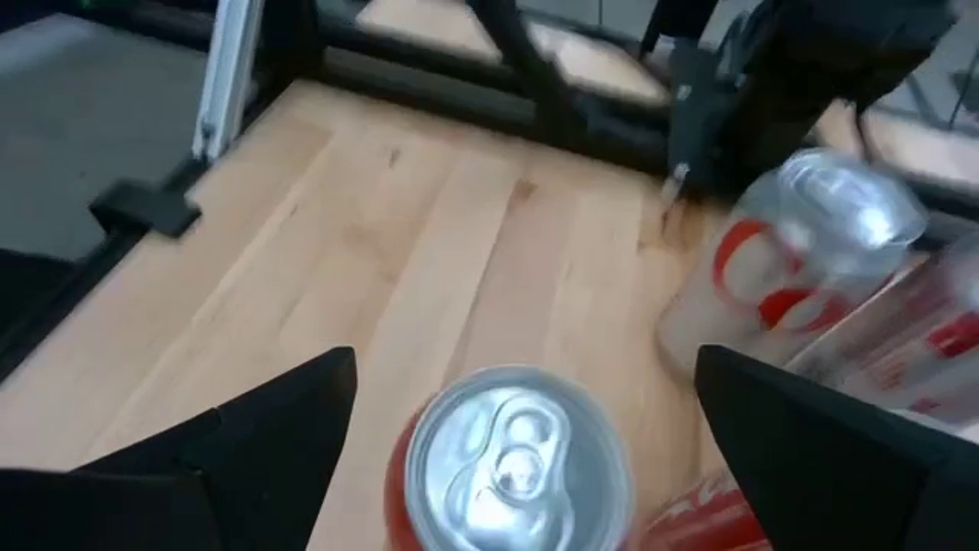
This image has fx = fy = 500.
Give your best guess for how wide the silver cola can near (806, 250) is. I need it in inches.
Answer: 2.4 in
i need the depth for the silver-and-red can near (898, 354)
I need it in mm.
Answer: 218 mm
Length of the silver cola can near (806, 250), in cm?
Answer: 12.7 cm
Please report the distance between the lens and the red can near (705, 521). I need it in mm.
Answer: 167 mm
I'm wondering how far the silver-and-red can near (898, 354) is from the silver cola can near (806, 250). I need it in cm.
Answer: 8.0 cm
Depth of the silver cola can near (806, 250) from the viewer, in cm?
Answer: 18.9 cm
